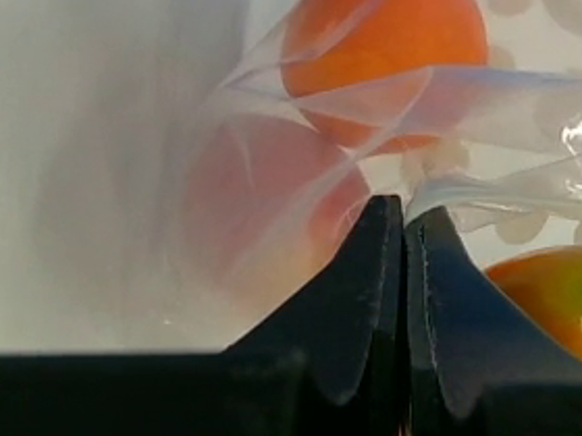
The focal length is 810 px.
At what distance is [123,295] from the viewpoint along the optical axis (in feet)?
1.08

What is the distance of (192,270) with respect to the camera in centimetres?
34.1

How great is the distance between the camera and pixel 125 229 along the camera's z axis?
1.084ft

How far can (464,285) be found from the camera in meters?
0.10

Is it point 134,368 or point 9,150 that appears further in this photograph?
point 9,150

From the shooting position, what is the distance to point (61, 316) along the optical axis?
31.3 cm

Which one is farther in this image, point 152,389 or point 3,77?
point 3,77

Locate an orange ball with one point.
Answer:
(385,28)

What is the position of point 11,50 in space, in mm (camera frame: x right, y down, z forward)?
(-99, -60, 297)

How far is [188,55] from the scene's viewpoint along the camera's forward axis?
13.76 inches

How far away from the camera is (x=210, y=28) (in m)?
0.36

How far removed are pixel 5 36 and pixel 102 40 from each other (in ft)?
0.13

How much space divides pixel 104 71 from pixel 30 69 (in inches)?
1.20

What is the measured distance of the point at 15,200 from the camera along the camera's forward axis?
0.30m

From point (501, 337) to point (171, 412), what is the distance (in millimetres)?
56

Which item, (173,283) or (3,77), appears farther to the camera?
(173,283)

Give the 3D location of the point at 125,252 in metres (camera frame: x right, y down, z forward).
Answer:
(-0.063, 0.012, 0.331)

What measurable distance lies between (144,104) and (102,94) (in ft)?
0.06
